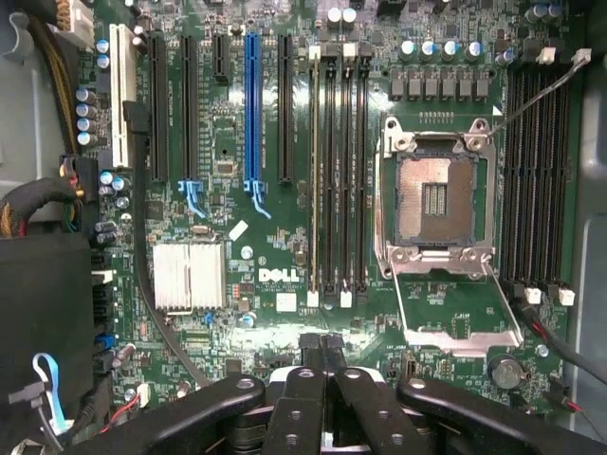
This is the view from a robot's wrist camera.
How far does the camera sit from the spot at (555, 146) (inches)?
Around 9.2 in.
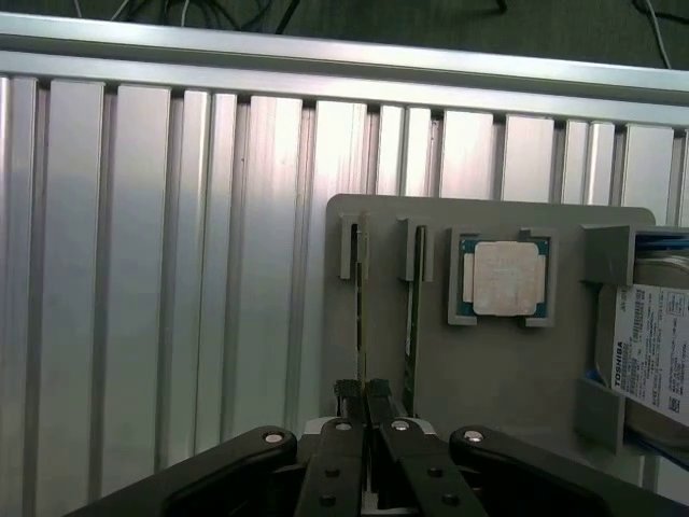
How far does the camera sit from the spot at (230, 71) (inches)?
Around 10.1 in.
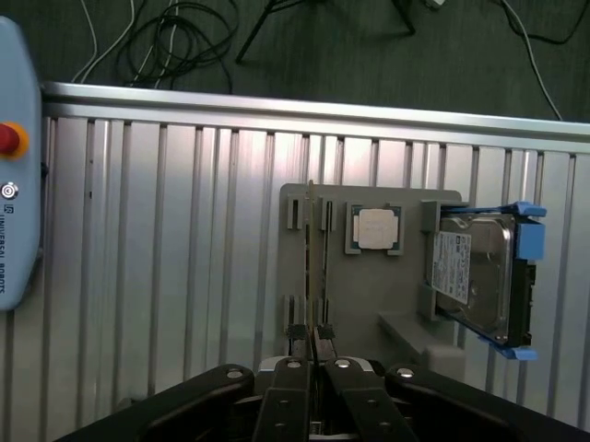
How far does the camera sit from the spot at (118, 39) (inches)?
Around 47.8 in.
